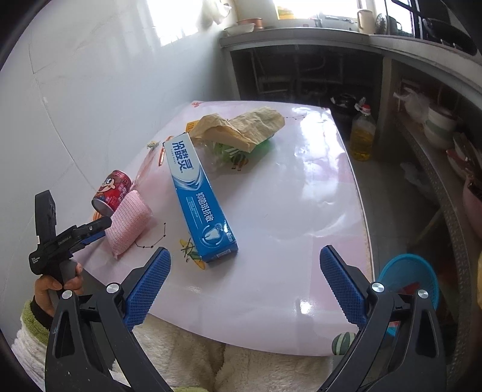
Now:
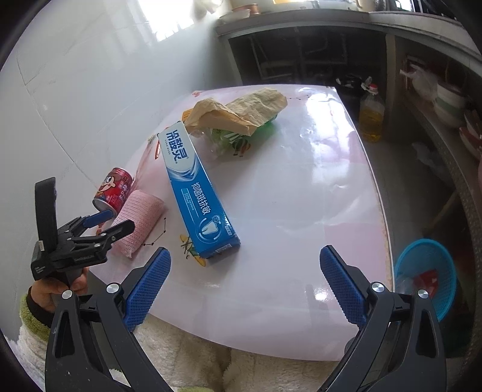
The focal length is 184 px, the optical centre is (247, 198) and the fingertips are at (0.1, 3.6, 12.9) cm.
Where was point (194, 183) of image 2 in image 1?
[198, 193]
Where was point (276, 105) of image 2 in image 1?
[274, 125]
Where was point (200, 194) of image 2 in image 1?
[204, 203]
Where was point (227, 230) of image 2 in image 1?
[229, 237]
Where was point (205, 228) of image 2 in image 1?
[208, 234]
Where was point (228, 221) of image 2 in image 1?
[229, 229]
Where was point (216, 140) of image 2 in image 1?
[217, 153]
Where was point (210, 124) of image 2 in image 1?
[213, 138]
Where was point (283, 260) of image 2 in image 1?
[276, 267]
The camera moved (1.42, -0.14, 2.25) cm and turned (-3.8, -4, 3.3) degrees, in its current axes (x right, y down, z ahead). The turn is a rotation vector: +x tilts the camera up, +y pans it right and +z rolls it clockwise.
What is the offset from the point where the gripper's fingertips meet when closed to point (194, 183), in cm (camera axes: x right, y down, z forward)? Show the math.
Match in image 1: (198, 193)
Lens distortion: small
Corrected for the turn = (198, 193) rotated by (3.8, 4, -3.3) degrees = (211, 183)
Shift in x = 211 - 194 = 17 px
Pixels from centre = 211 - 247 = -36 px
Depth = (focal length * move right - pixels from centre * move ahead) / shift = (184 * 1.42 - (-36) * 2.25) / 17 = (261.28 - (-81)) / 17 = 342.28 / 17 = 20.1 cm
Right of the camera ≈ -6.0 cm
Down from the camera ≈ -1.7 cm
Offset = (right, down, depth) - fingertips = (-6.0, -1.7, 20.1) - (0.1, 3.6, 12.9) = (-6.1, -5.3, 7.2) cm
Is that point where the fingertips would close? no
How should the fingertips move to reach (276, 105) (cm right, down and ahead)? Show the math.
Match in image 1: (274, 125)
Lens distortion: too large to triangulate
Depth ≈ 29.8 cm
Right of the camera ≈ 5.2 cm
Down from the camera ≈ -16.6 cm
Offset = (right, down, depth) - fingertips = (5.2, -16.6, 29.8) - (0.1, 3.6, 12.9) = (5.1, -20.2, 16.9) cm
Is that point where the fingertips would close? no
